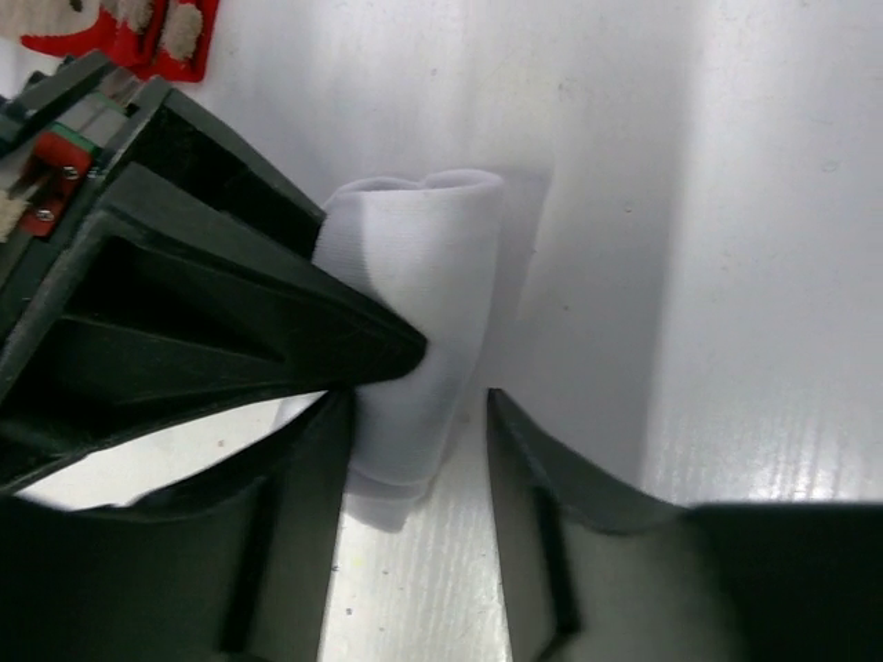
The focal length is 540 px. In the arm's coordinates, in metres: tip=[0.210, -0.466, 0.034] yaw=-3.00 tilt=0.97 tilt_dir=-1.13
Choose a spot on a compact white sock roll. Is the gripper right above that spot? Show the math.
Compact white sock roll: pixel (411, 244)
Spot straight below the gripper: (418, 398)
Gap right in the image ≈ 0.008 m
Gap up in the image ≈ 0.038 m
Image right, in the arm's axes = (cos(yaw), sin(yaw)) = (cos(-3.00), sin(-3.00)) = (-0.990, -0.141)
Image up, in the arm's axes = (-sin(yaw), cos(yaw)) = (0.141, -0.990)
Move = gap right × image right + gap up × image up = 0.008 × (-0.990, -0.141) + 0.038 × (0.141, -0.990) = (-0.003, -0.039) m
Goal = tip + move = (0.210, -0.466) + (-0.003, -0.039) = (0.207, -0.505) m
Length of the move = √((-0.003)² + (-0.039)²) = 0.039 m
Lined up (within 0.02 m)? 0.039 ≥ 0.02, so no
